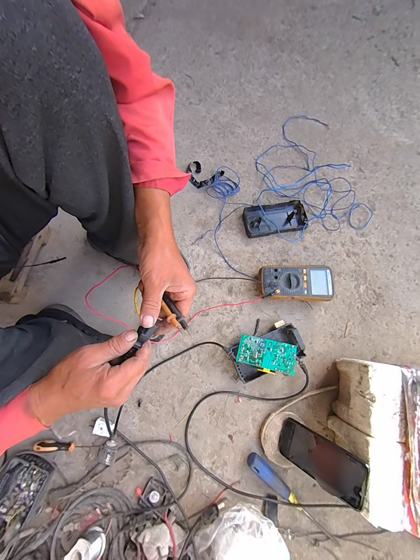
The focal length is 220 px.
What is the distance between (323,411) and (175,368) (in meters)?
0.37

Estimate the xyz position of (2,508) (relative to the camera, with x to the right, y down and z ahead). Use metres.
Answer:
(-0.458, 0.504, 0.495)

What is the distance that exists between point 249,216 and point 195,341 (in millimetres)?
376

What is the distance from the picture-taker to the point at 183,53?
82.4 centimetres

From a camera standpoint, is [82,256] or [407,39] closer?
[82,256]

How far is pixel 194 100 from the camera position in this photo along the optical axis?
75.8cm

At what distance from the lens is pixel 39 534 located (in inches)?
19.07

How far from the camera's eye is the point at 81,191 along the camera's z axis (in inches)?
10.14

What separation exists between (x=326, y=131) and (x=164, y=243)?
783 millimetres

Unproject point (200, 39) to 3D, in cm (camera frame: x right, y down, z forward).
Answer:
(-3.8, -91.9, 85.9)

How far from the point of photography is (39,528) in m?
0.48

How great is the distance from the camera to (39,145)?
20.4cm

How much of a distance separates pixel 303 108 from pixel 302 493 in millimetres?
1115

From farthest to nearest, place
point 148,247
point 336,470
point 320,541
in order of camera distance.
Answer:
1. point 320,541
2. point 336,470
3. point 148,247

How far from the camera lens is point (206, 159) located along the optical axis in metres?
0.70

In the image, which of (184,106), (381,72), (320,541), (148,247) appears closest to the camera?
(148,247)

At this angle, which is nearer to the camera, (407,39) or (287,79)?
(287,79)

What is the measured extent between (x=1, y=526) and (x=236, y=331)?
25.85 inches

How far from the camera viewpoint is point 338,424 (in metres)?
0.49

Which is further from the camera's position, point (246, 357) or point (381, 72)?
point (381, 72)

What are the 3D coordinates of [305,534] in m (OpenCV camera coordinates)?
(0.207, 0.550, 0.486)

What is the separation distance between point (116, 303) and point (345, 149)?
0.85 m

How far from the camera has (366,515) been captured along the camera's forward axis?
1.256 ft
